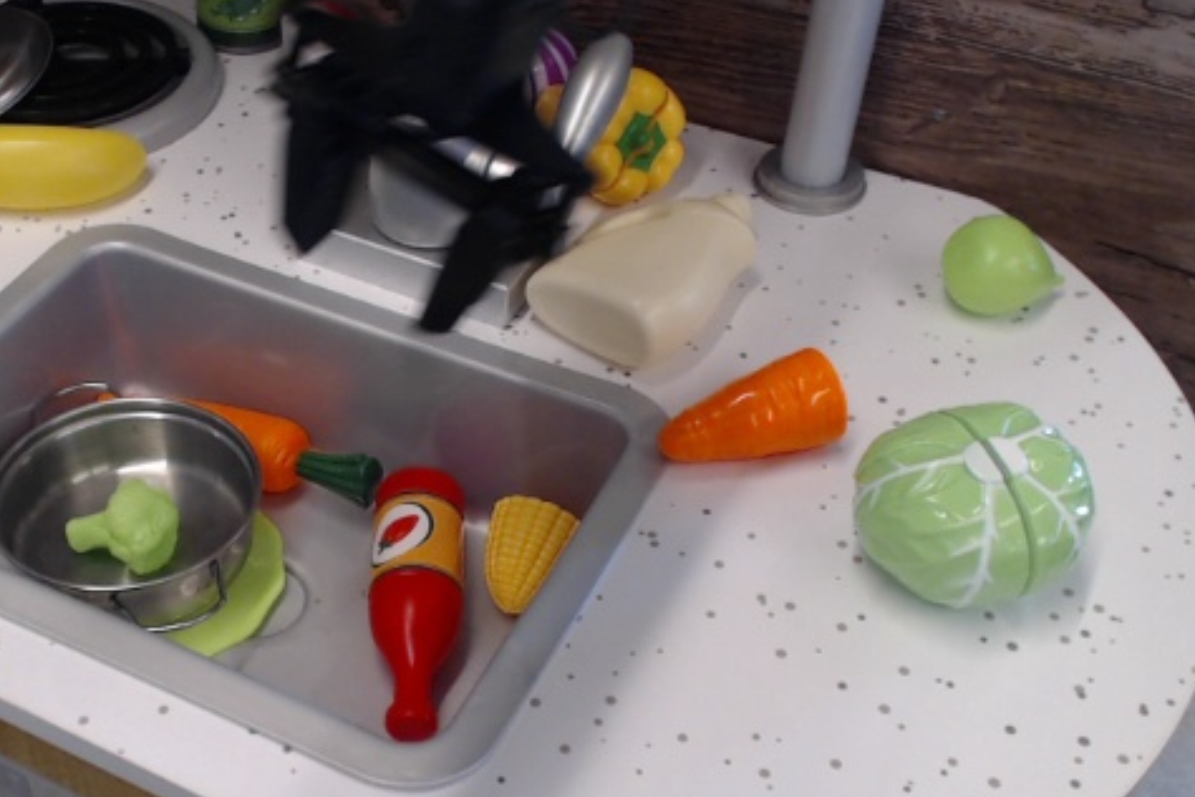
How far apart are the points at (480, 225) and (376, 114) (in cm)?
4.9
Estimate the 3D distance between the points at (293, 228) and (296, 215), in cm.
0.5
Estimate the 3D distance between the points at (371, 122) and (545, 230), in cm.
6.1
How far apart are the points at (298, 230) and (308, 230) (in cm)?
0.4
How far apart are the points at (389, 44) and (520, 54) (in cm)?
4.0
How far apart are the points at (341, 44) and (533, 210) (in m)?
0.071
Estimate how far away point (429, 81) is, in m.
0.416
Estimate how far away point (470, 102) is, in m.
0.413
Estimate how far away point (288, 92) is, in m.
0.448
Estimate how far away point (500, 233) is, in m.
0.429
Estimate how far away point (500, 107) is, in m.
0.433
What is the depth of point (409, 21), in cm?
40.8
